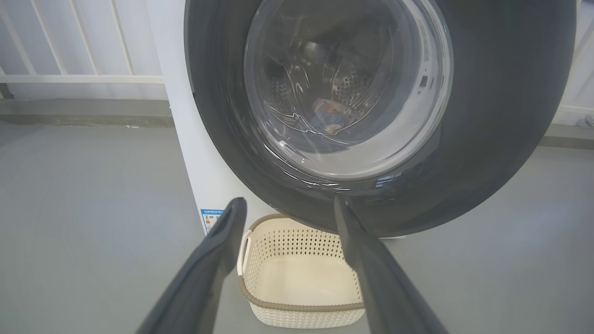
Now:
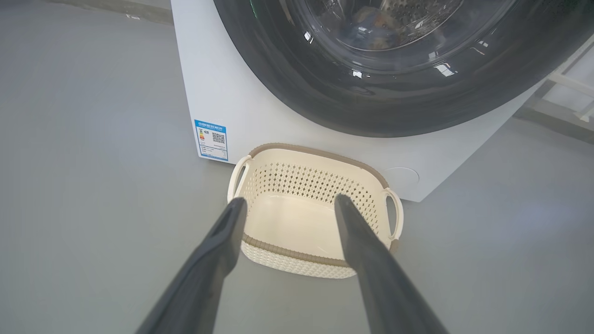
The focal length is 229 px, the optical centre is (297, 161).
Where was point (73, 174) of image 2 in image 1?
[101, 277]
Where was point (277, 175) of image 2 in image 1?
[276, 241]
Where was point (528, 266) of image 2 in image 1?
[521, 273]
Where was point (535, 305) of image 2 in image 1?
[536, 309]
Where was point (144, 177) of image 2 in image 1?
[162, 267]
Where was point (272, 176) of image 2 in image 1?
[271, 242]
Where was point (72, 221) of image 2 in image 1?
[107, 320]
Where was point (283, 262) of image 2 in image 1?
[294, 318]
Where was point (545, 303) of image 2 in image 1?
[545, 304]
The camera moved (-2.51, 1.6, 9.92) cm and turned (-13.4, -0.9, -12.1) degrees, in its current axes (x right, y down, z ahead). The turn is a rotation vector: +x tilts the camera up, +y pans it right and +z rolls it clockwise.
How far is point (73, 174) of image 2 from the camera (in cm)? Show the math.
Same point in image 1: (101, 277)
Lens distortion: too large to triangulate
Estimated depth ≈ 38.9 cm
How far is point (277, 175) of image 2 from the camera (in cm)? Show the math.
Same point in image 1: (276, 241)
Lens distortion: small
With the camera's turn undone = (276, 241) rotated by (13.4, 0.9, 12.1) degrees = (271, 179)
Parallax in x = 271 - 277 = -6 px, too small to triangulate
Estimated depth ≈ 47.0 cm
